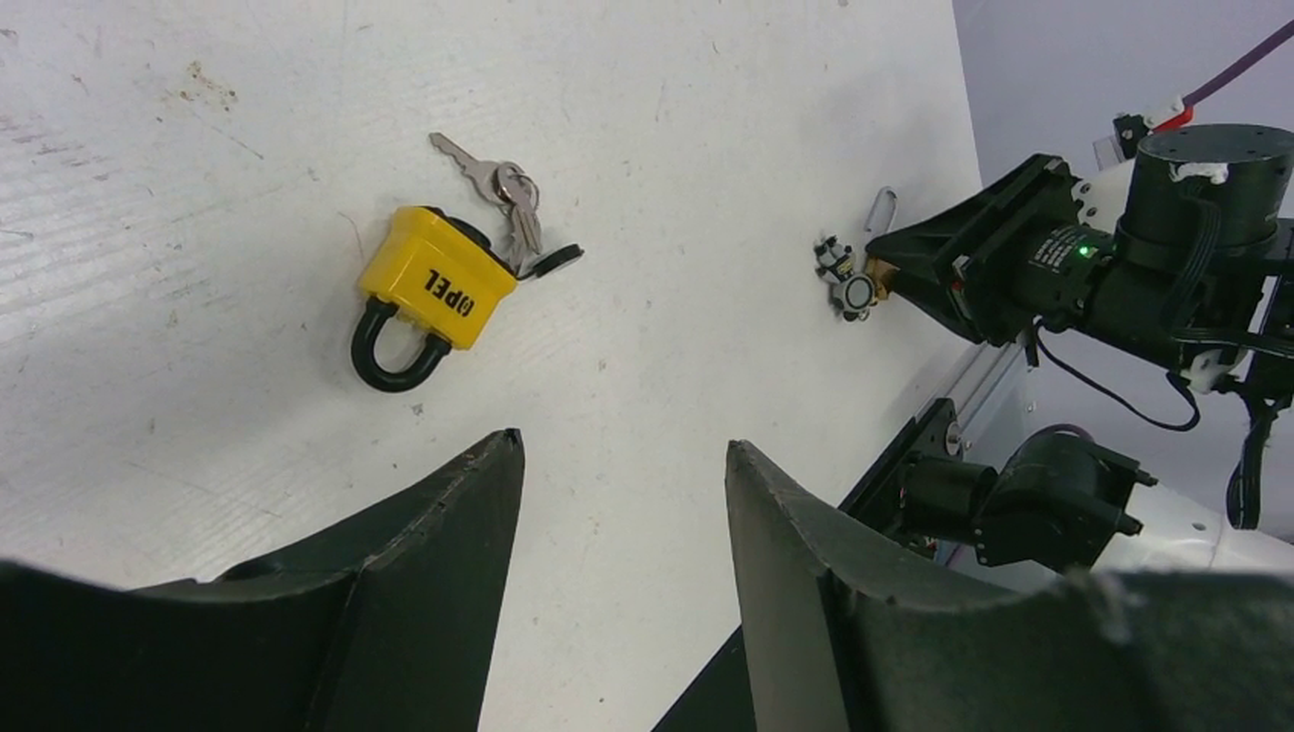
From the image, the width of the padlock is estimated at five centimetres.
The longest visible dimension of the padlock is seven centimetres.
